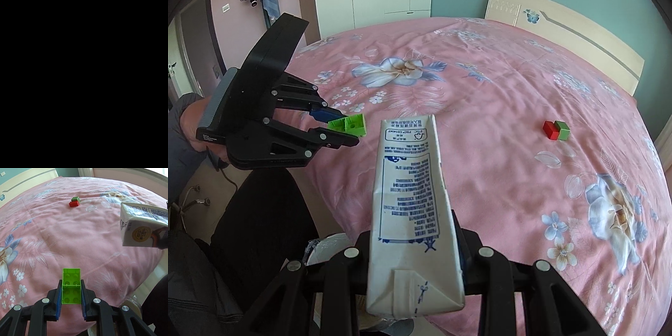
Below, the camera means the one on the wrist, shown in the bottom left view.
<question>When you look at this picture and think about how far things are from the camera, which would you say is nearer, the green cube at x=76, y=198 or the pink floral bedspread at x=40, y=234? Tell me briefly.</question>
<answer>That's the pink floral bedspread.</answer>
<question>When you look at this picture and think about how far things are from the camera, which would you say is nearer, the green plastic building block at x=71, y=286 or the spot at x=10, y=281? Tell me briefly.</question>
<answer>That's the green plastic building block at x=71, y=286.</answer>
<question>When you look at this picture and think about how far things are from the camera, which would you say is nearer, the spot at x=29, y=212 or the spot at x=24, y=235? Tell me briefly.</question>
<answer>That's the spot at x=24, y=235.</answer>
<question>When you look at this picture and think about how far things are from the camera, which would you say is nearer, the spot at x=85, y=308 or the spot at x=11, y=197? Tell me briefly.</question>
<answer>That's the spot at x=85, y=308.</answer>
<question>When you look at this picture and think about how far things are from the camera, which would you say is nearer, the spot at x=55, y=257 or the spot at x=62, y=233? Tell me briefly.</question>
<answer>That's the spot at x=55, y=257.</answer>
